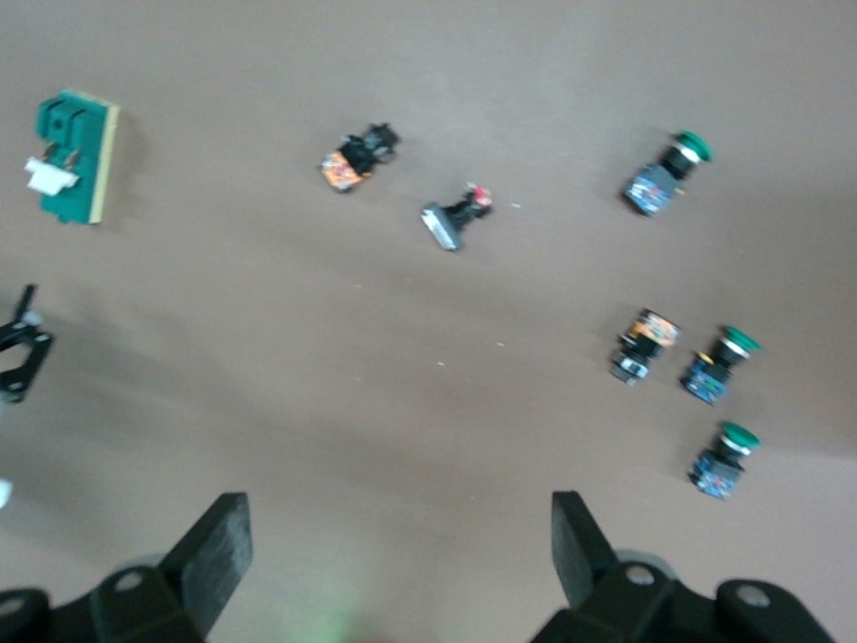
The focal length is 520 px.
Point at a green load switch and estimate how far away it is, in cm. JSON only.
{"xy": [75, 123], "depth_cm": 47.3}
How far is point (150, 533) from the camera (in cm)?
64.9
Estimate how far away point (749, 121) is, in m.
0.489
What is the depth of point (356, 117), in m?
0.504
